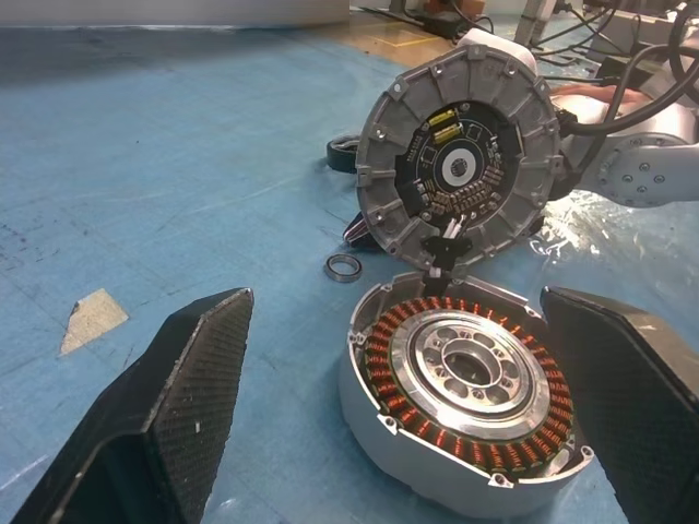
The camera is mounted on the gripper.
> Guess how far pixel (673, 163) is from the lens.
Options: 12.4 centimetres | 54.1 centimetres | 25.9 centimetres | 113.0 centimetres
25.9 centimetres
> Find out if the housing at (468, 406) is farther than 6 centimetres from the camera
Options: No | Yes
Yes
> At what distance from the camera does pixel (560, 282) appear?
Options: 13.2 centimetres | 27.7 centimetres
27.7 centimetres
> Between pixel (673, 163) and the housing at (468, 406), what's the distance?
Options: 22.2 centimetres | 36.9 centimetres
22.2 centimetres
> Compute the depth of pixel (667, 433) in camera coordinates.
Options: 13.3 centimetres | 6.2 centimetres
6.2 centimetres
